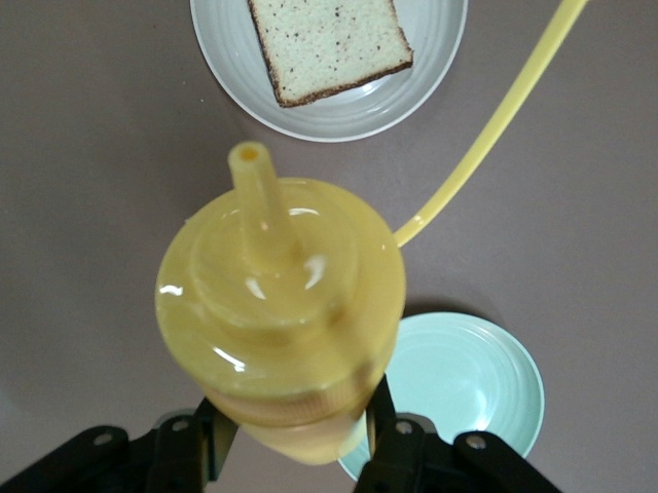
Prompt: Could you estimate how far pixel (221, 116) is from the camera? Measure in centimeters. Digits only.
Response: 32.5

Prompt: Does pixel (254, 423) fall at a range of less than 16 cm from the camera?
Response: yes

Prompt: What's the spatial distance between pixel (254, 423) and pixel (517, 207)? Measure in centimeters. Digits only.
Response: 31.5

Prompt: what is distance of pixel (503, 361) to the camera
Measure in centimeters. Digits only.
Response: 36.6

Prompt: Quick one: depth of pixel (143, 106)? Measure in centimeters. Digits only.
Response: 32.2

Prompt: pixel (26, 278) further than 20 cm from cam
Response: yes

